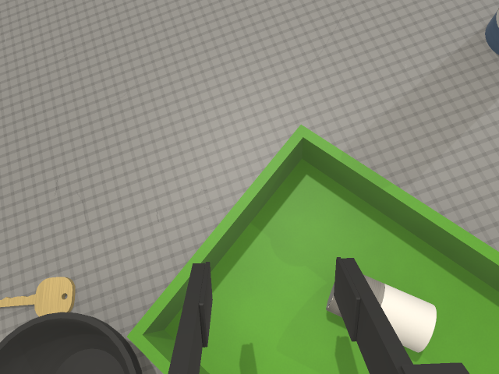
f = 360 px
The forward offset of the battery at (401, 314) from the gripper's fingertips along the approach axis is 1.2 inches.
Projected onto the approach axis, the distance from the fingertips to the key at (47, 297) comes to 3.1 inches.
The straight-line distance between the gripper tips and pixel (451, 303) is 5.0 inches.
